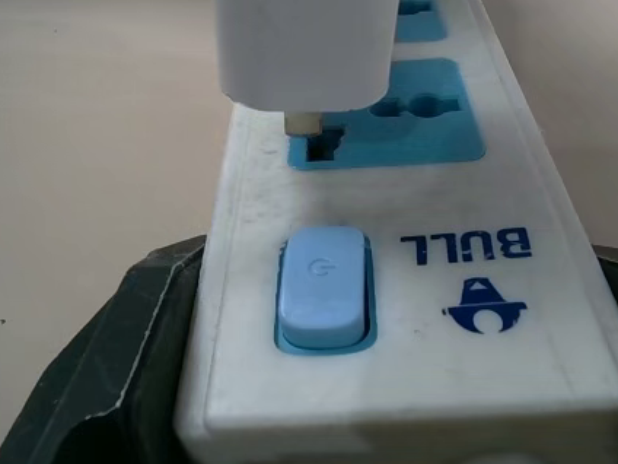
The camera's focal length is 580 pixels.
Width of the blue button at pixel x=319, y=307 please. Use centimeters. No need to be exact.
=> About 1 centimeter, judging by the image.
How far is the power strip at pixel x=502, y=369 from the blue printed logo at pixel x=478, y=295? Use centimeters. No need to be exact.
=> Roughly 1 centimeter.
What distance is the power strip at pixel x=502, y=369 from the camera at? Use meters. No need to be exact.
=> It's roughly 0.06 meters from the lens.
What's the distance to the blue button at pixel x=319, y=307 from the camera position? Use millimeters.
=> Looks like 67 millimeters.
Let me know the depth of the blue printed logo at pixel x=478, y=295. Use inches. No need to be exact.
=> It's roughly 3 inches from the lens.
